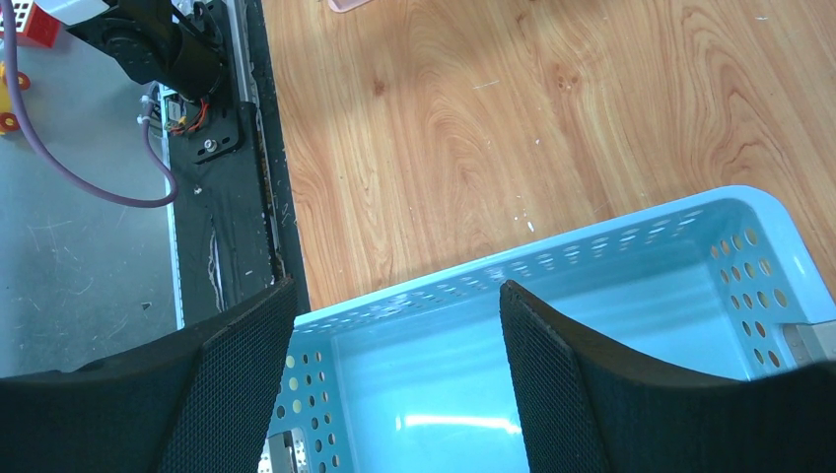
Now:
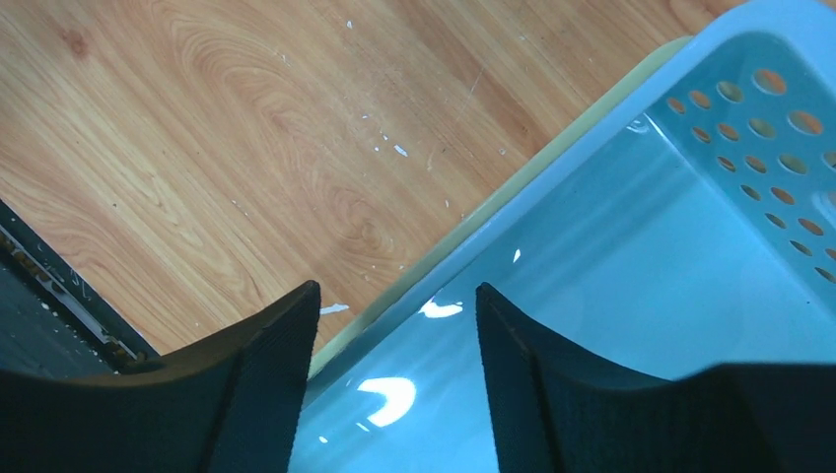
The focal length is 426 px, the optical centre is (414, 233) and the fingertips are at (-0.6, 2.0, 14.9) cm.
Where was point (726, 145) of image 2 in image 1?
[735, 286]
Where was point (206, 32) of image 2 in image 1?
[452, 110]
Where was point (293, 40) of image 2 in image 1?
[498, 135]
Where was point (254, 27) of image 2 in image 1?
[481, 119]
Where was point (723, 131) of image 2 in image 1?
[733, 273]
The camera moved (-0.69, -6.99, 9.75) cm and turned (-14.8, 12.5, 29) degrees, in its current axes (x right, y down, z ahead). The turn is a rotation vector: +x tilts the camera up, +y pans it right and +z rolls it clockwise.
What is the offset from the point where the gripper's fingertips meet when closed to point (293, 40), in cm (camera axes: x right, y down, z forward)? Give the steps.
In image 1: (498, 135)
Lens distortion: small
Corrected for the turn = (498, 135) rotated by (14.8, -12.5, -29) degrees = (318, 6)
Parallax in y = 6 - 40 = -34 px
Pixels from centre = 6 - 233 = -227 px
Depth = (focal length · move down - pixels from centre · move ahead) / parallax = (426 · (-6.99) - (-227) · 9.75) / (-34) = (-2977.74 - (-2213.25)) / (-34) = -764.49 / (-34) = 22.5 cm
Right of the camera = (x - centre x) · depth / focal length = (293 - 414) · 22.5 / 426 = -6.4 cm
Down from the camera = (y - centre y) · depth / focal length = (40 - 233) · 22.5 / 426 = -10.2 cm
Offset = (right, down, depth) - fingertips = (-6.4, -10.2, 22.5) - (-0.6, 2.0, 14.9) = (-5.8, -12.2, 7.6) cm
Would the fingertips close on that exact spot? no
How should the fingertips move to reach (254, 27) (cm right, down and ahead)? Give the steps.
In image 1: (481, 119)
Lens distortion: small
Corrected for the turn = (481, 119) rotated by (14.8, -12.5, -29) degrees = (292, -4)
Parallax in x = 292 - 254 = 38 px
Pixels from centre = 292 - 414 = -122 px
Depth = (focal length · move right - pixels from centre · move ahead) / parallax = (426 · (-0.69) - (-122) · 9.75) / 38 = (-293.94 - (-1189.5)) / 38 = 895.56 / 38 = 23.6 cm
Right of the camera ≈ -8.9 cm
Down from the camera ≈ -11.6 cm
Offset = (right, down, depth) - fingertips = (-8.9, -11.6, 23.6) - (-0.6, 2.0, 14.9) = (-8.3, -13.6, 8.7) cm
Would the fingertips close on that exact spot? no
